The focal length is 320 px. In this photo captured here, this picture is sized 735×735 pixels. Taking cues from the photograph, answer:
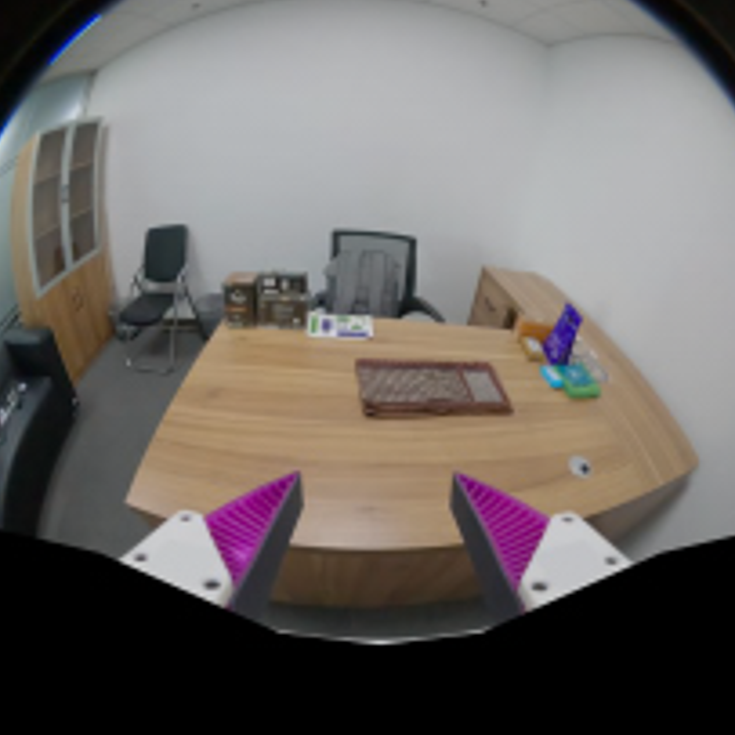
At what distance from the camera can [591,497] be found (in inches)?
19.78

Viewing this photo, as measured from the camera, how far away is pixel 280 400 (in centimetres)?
67.8

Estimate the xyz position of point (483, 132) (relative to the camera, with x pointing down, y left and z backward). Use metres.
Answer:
(-1.477, -0.714, -1.475)

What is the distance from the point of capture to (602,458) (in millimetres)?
589

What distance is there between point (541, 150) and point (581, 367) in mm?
1674

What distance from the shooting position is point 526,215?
5.893 feet

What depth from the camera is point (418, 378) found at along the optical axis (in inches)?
29.94

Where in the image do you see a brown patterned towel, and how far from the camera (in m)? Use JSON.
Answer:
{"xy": [432, 389], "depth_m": 0.734}

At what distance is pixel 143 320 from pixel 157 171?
40.78 inches

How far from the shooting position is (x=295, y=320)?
890 mm

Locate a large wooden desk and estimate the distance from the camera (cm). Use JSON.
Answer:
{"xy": [302, 443], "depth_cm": 59.1}

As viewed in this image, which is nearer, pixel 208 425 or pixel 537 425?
pixel 208 425

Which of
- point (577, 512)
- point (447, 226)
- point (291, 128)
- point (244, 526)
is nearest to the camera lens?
point (244, 526)

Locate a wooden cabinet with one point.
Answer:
(74, 237)

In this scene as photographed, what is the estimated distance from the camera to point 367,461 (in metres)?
0.57

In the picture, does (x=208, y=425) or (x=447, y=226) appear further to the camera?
(x=447, y=226)

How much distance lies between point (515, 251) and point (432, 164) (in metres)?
0.85

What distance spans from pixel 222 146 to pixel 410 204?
1273 millimetres

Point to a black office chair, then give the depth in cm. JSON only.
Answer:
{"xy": [407, 258], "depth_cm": 145.5}

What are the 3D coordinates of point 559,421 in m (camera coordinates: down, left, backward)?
(0.142, -0.486, -0.693)

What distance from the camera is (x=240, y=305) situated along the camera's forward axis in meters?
0.84
